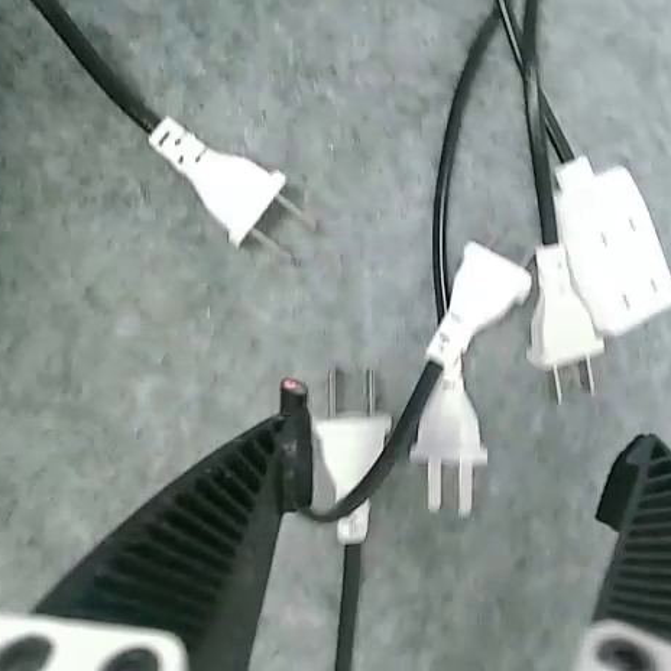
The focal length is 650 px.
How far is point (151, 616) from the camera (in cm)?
8.1
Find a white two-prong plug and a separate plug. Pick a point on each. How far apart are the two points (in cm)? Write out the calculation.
White two-prong plug: at (237, 190), depth: about 21.3 cm
Separate plug: at (566, 339), depth: about 25.1 cm
Gap in the image plane: about 12.9 cm
Depth gap = 25.1 - 21.3 = 3.8 cm
Distance = sqrt(gap in the image plane^2 + depth gap^2) = sqrt(12.9^2 + 3.8^2) = 13.4 cm
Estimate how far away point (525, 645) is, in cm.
24.7
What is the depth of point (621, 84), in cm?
26.1
